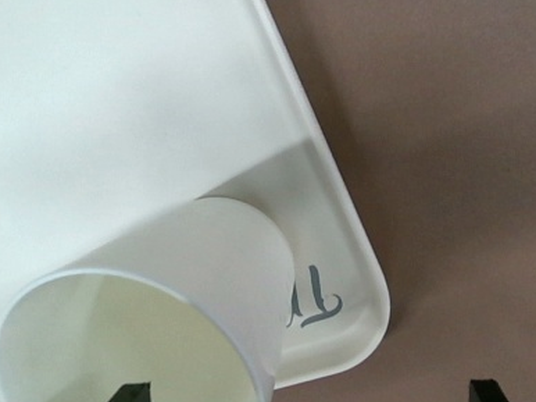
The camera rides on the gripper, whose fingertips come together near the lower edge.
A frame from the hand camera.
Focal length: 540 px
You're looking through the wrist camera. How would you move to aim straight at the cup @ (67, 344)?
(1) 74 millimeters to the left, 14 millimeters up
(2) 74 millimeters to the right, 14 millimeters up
(1)
